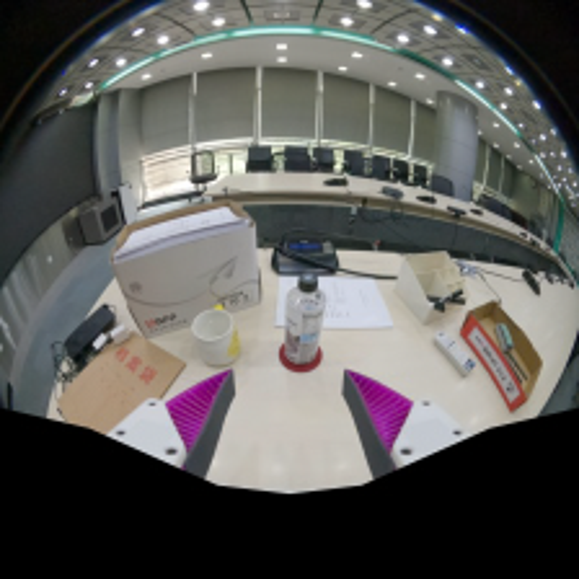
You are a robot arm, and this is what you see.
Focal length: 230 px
Relative to the camera, the table at pixel x=285, y=414 sits at a depth of 0.4 m.
The distance from the camera to point x=122, y=280 is 0.4 m.
Measured from the camera, point x=208, y=164 is 3.8 m away.
The camera depth at point x=334, y=270 is 0.7 m.
Comparing point x=174, y=143 and point x=463, y=236, the smaller distance from the camera belongs to point x=463, y=236.
The range from the camera to point x=169, y=156 is 3.7 m.
